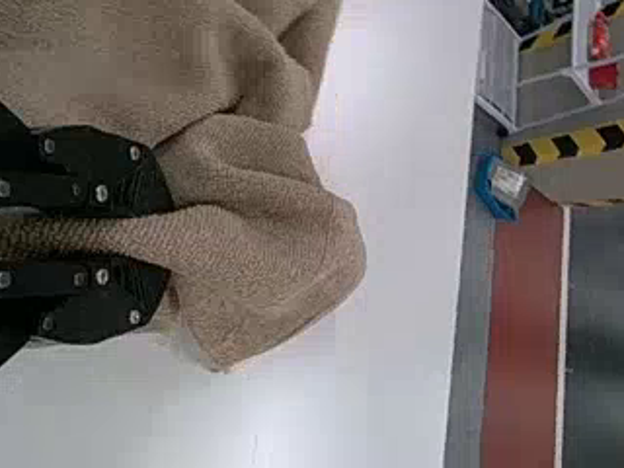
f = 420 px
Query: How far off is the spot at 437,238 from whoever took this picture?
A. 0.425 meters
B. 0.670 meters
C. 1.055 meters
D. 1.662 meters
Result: A
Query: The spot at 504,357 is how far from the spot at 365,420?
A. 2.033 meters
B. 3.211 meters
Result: A
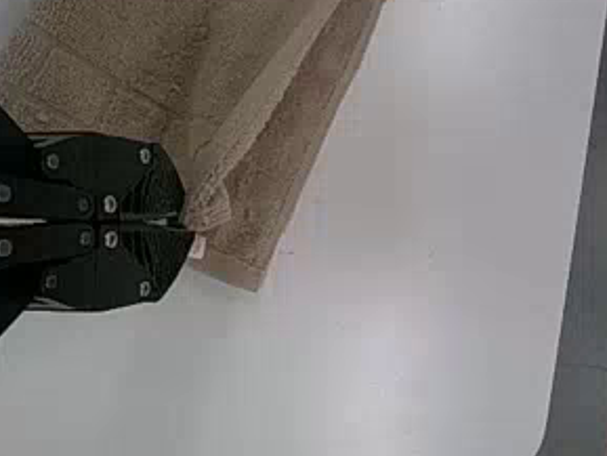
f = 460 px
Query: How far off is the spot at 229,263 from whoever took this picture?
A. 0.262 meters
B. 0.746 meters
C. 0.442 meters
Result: A
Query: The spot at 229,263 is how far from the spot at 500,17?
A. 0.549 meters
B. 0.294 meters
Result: B
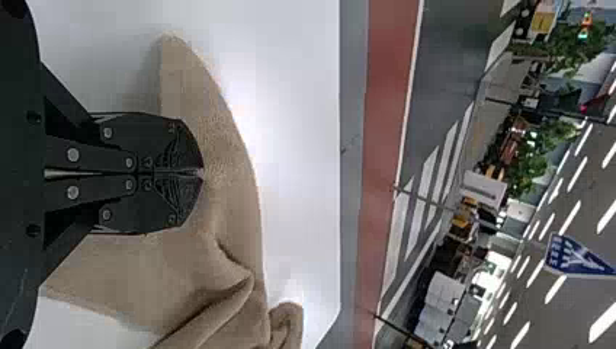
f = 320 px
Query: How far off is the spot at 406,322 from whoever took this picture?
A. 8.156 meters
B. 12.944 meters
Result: A
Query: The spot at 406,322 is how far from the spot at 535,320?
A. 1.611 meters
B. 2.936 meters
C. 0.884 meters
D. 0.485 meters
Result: B
